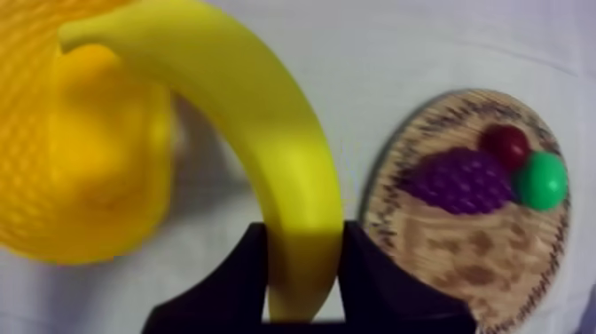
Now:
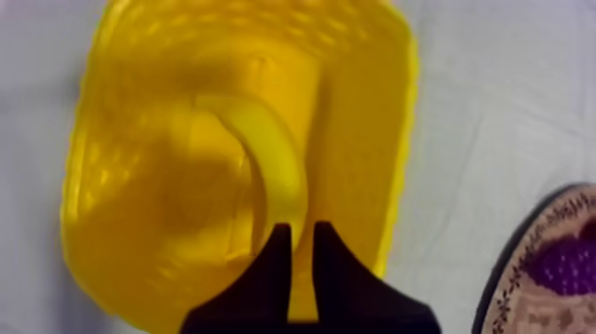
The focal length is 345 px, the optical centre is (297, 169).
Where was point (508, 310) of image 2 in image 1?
[393, 234]
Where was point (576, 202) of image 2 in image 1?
[459, 110]
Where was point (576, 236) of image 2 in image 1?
[471, 147]
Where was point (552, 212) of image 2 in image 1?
[424, 123]
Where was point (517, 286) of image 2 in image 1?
[398, 207]
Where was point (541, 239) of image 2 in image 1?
[417, 153]
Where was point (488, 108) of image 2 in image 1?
[326, 30]
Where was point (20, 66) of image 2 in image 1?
out of view
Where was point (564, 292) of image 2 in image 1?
[458, 211]
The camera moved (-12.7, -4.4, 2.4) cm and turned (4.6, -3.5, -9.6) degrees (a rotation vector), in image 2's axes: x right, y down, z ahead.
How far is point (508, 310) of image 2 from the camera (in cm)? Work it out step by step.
In image 1: (393, 234)
Lens distortion: too large to triangulate
Depth ≈ 29.8 cm
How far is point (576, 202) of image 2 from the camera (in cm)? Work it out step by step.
In image 1: (459, 110)
Lens distortion: too large to triangulate
Depth ≈ 30.4 cm
